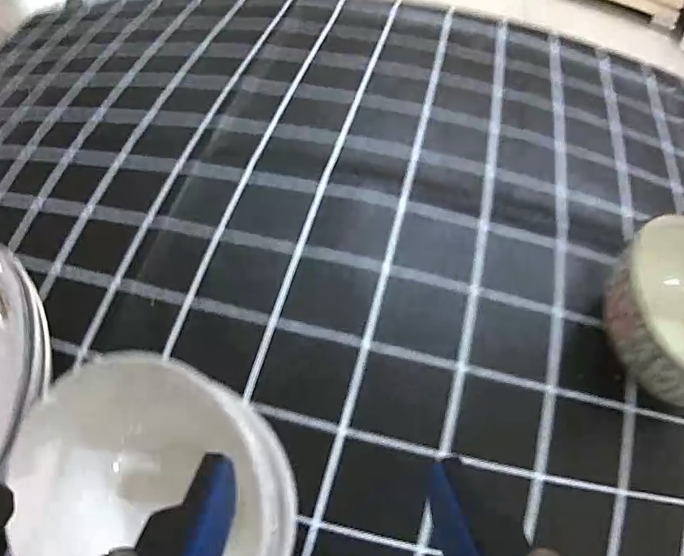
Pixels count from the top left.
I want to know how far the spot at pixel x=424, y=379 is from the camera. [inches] 10 inches
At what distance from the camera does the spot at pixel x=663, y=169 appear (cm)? 33 centimeters
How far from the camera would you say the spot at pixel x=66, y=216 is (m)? 0.31 meters
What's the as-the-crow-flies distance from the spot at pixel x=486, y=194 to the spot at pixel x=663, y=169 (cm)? 17 centimeters
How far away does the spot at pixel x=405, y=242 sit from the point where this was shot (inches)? 11 inches
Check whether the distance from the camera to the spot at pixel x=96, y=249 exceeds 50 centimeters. nope
